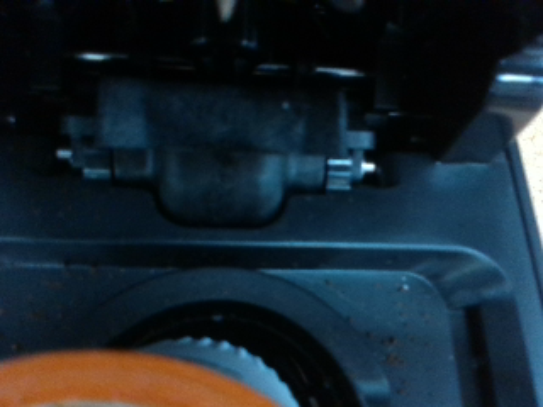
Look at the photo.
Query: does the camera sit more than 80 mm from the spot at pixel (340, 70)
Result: Yes
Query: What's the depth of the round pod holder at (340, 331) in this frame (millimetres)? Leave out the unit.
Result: 87
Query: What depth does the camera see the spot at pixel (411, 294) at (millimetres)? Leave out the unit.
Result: 99
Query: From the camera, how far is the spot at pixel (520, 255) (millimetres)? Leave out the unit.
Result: 94
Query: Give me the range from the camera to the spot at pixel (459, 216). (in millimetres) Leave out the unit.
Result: 96
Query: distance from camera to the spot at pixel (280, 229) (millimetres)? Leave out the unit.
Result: 91
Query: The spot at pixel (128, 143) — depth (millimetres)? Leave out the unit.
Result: 62
